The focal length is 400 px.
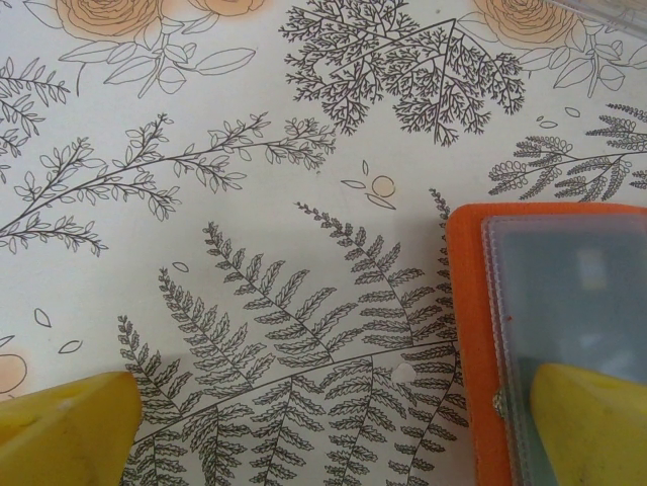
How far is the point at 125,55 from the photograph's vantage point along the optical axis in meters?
0.131

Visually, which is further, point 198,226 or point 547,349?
point 198,226

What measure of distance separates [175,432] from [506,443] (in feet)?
0.294

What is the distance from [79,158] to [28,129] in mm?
20

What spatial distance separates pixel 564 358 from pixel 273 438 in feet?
0.267

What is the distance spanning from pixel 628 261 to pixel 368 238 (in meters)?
0.069

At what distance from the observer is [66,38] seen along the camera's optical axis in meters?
0.131

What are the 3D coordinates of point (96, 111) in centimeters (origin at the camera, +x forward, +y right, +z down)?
(12.7, -7.5, -4.3)

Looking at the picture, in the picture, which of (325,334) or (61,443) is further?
(325,334)

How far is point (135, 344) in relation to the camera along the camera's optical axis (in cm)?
11.6

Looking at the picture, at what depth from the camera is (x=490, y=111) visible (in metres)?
0.133

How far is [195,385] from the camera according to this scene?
11.5cm

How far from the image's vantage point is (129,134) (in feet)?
0.416

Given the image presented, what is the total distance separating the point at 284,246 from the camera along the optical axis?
123 mm

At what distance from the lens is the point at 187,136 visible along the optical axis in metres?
0.127

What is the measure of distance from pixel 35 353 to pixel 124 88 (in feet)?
0.285

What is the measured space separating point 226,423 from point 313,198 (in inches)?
2.83

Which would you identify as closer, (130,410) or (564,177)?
(130,410)

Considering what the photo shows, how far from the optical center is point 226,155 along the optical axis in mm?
127

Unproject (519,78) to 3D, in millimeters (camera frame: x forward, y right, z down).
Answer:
(136, 67, -57)

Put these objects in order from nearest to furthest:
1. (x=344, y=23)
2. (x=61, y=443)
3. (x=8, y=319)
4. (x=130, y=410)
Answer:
(x=61, y=443) < (x=130, y=410) < (x=8, y=319) < (x=344, y=23)

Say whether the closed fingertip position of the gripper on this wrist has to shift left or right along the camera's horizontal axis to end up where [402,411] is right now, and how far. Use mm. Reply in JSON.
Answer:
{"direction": "right", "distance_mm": 21}

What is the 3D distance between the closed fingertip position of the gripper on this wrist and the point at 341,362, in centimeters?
2.4

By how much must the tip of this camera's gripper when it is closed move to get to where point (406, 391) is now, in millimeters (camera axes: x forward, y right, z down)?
(23, 22, 10)

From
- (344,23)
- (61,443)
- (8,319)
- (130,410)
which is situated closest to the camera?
(61,443)

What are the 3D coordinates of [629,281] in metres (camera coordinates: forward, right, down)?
(0.100, 0.078, 0.010)

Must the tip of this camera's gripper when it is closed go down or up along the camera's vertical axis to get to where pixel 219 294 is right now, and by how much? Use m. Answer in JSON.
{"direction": "up", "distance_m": 0.019}
